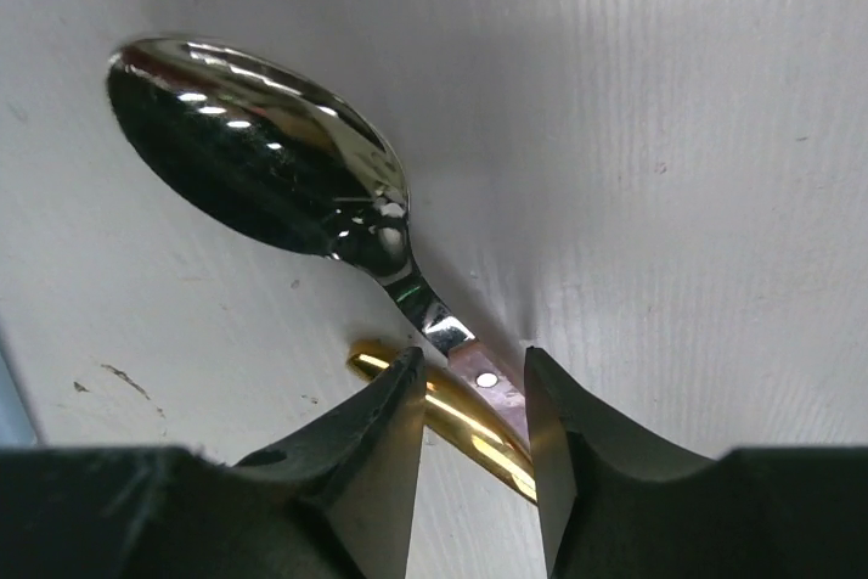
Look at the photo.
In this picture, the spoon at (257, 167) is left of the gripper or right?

In the photo, the spoon at (257, 167) is found to the left of the gripper.

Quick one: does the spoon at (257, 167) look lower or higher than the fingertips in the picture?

The spoon at (257, 167) is higher in the picture.

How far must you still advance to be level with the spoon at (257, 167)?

Ignoring sideways offset, the spoon at (257, 167) is ahead of the fingertips along the approach axis by 0.2 in.

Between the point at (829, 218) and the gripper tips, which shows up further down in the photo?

The gripper tips are further down in the photo.

